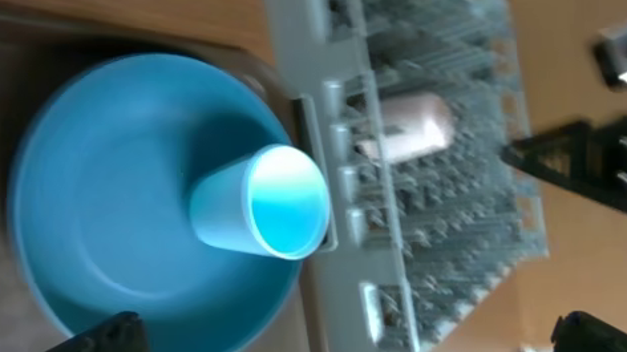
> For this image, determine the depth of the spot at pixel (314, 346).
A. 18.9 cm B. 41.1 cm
B.
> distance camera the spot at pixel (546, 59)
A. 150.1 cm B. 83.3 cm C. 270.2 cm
B.
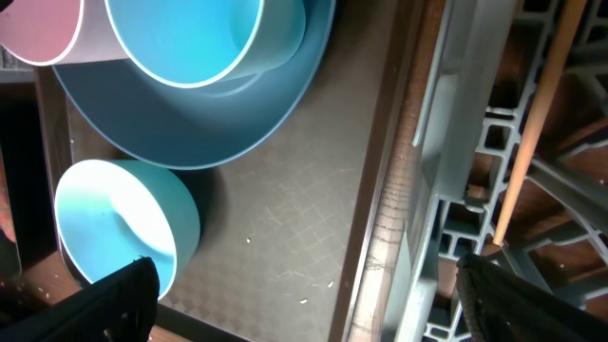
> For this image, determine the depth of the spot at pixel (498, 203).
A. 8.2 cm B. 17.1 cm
B.
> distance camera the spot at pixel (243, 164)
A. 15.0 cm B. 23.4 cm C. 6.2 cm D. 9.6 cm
B.
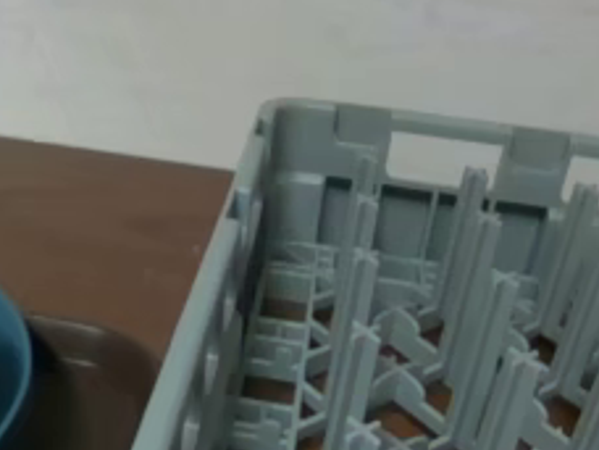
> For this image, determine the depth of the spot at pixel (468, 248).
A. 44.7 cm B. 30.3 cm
A.
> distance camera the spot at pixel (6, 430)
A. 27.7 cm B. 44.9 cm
A.
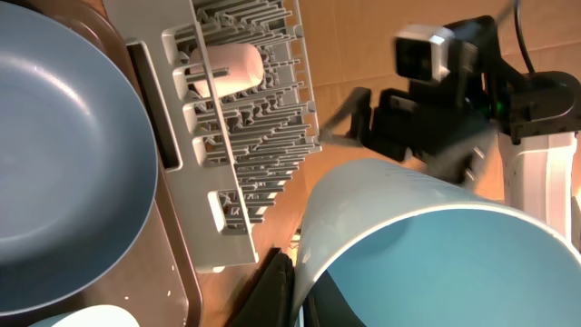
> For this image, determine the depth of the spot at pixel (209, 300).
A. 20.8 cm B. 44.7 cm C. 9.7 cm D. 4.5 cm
B.
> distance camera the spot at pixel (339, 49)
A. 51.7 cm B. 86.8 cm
B.
